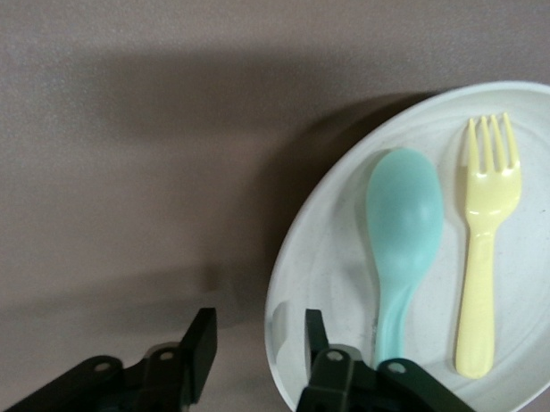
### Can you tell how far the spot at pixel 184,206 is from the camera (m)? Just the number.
0.146

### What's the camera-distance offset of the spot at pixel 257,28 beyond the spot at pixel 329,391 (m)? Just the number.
0.041

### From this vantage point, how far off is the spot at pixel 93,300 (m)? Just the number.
0.148

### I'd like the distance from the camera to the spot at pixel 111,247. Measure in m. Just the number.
0.144

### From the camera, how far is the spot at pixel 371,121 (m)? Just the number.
0.154

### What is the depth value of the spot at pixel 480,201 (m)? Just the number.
0.165

